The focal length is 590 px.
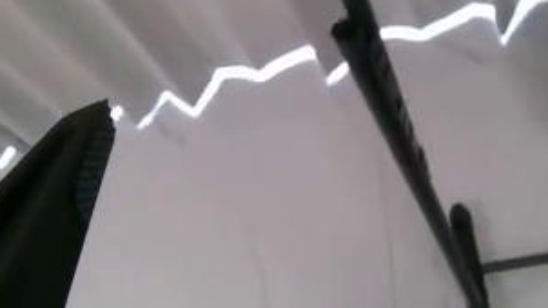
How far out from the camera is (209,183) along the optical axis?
1.41 m

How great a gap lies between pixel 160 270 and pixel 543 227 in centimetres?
80.4

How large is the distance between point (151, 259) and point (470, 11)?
930mm

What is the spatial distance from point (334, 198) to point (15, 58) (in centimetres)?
82.9

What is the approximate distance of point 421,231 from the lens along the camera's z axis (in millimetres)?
1145

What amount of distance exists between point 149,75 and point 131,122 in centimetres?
16.9

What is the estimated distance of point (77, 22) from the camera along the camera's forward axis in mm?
1316

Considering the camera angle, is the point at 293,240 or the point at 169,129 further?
the point at 169,129

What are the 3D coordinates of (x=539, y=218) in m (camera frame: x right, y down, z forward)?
(0.492, 0.119, 1.076)

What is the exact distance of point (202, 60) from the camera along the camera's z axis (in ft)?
4.91

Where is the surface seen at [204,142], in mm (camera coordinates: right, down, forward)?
(-171, -29, 1469)

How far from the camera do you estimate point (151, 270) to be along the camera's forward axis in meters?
1.35

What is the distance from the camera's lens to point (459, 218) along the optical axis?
1104 millimetres

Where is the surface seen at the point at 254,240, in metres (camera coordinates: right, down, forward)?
(-0.039, 0.186, 1.285)

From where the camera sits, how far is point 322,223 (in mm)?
1243

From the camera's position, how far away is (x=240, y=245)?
1291 mm

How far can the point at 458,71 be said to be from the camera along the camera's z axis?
130.1 cm

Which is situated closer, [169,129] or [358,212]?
[358,212]

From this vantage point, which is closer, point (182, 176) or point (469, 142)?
point (469, 142)

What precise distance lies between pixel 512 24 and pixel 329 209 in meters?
0.59

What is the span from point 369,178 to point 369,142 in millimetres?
88
